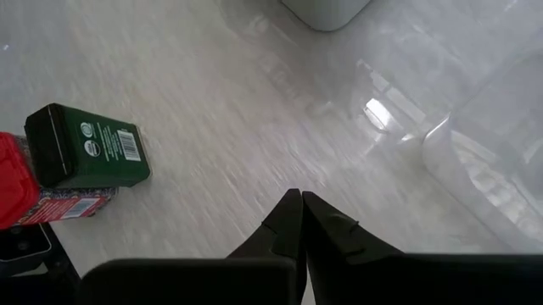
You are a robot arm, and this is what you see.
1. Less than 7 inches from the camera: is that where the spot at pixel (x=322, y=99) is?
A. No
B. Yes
A. No
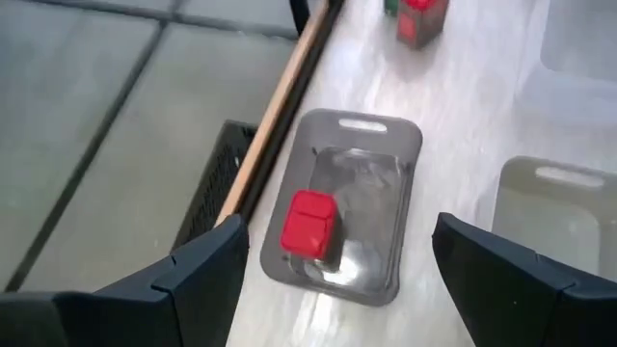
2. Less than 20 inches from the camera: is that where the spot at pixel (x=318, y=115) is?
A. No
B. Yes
B. Yes
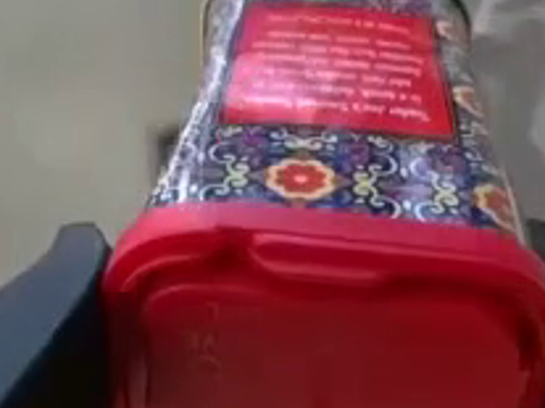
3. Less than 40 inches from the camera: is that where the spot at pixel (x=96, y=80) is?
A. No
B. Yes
A. No
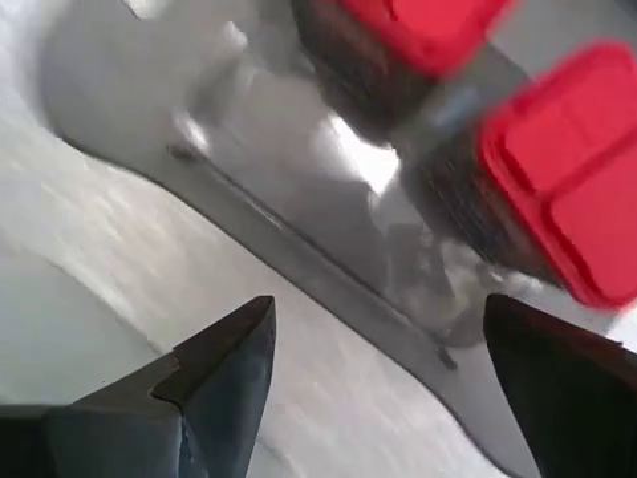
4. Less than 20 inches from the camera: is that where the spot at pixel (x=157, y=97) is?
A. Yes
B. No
A. Yes
